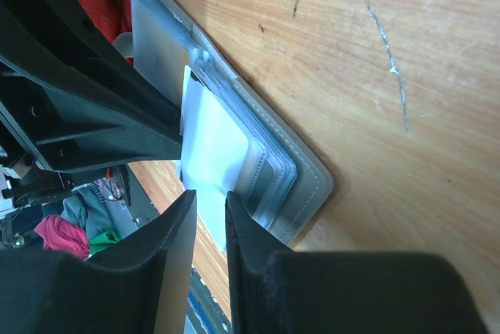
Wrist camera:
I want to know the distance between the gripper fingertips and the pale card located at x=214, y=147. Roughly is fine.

24 mm

